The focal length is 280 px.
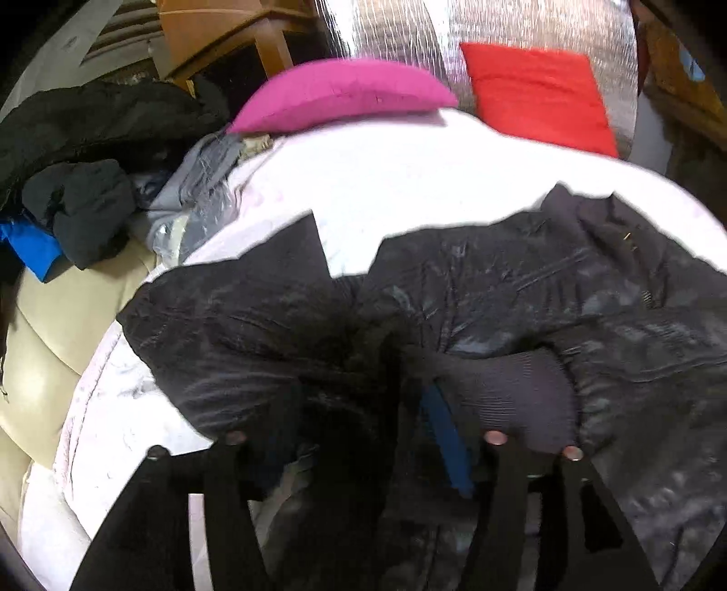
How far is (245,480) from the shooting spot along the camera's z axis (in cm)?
6.1

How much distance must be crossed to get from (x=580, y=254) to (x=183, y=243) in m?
0.523

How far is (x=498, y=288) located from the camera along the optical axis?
172 mm

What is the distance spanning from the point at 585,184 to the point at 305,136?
0.476 meters

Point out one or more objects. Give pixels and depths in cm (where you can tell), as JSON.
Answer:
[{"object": "pink cushion", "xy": [341, 91], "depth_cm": 34.4}, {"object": "large black jacket", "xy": [522, 291], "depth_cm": 16.6}, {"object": "red cushion", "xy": [536, 95]}, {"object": "silver foil panel", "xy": [390, 27]}, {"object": "ribbed cuff", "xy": [513, 395], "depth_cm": 12.5}, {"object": "white bedspread", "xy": [386, 181], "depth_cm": 37.2}]

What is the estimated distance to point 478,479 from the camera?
0.201 ft

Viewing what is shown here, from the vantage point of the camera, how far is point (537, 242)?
0.194 metres

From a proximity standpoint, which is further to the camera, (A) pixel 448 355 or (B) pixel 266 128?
(B) pixel 266 128

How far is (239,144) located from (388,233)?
38.9 cm

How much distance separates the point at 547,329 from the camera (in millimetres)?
145

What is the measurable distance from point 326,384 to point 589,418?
0.145 m

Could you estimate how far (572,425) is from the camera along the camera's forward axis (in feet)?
0.346

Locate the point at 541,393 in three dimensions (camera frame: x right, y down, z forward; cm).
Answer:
(9.6, 4.4, 12.2)

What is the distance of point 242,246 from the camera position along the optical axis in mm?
356

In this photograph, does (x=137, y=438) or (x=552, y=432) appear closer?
(x=552, y=432)

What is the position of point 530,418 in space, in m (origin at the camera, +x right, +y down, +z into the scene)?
(0.086, 0.054, 0.116)

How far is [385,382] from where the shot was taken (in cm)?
14.0
